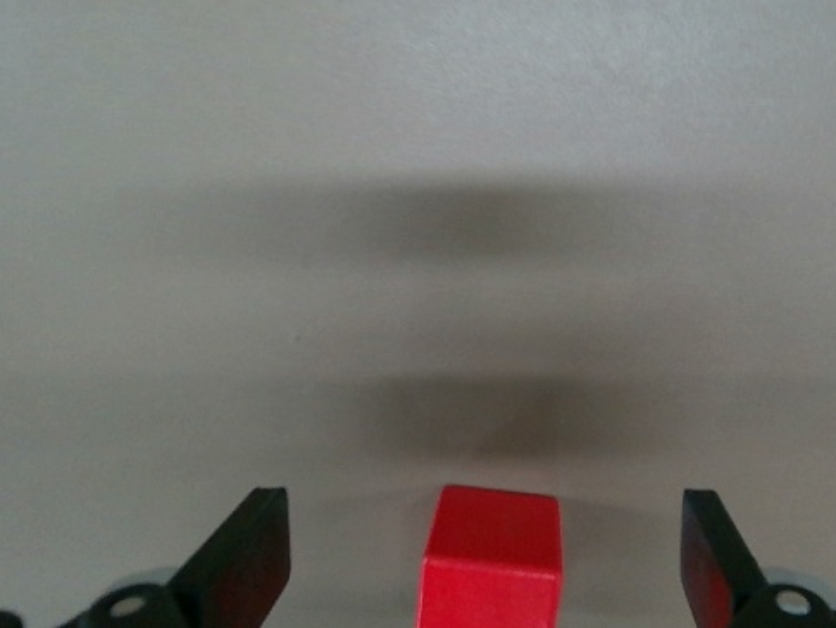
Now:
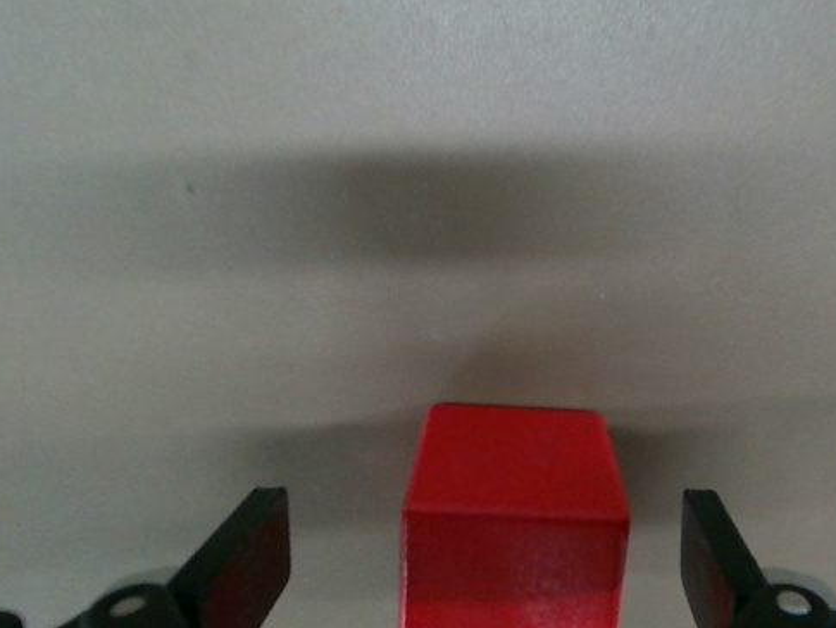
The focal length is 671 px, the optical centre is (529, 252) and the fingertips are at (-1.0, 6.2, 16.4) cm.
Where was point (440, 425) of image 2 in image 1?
[449, 500]
